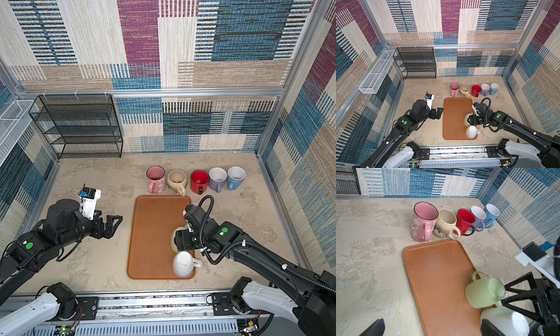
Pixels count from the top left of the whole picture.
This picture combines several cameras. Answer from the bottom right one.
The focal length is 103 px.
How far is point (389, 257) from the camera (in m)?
0.363
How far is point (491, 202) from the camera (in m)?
0.753
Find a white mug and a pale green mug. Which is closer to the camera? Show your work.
White mug: pixel (504, 320), depth ~ 27.0 cm
Pale green mug: pixel (482, 293), depth ~ 30.4 cm
Depths: 27.0 < 30.4
Answer: white mug
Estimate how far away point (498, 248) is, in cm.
55.3
